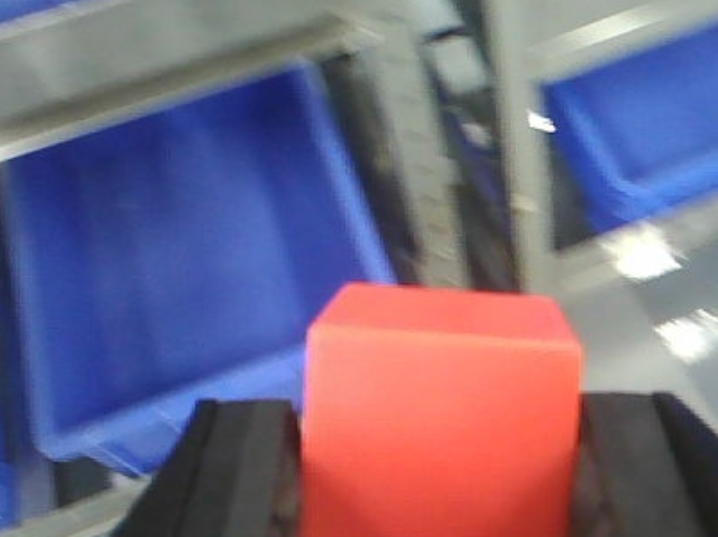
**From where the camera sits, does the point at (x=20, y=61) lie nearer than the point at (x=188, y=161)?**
yes

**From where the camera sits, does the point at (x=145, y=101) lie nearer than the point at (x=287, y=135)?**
yes

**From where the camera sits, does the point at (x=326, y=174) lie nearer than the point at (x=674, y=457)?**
no

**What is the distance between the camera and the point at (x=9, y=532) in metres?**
1.073 meters

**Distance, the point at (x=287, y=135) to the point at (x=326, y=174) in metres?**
0.075 meters

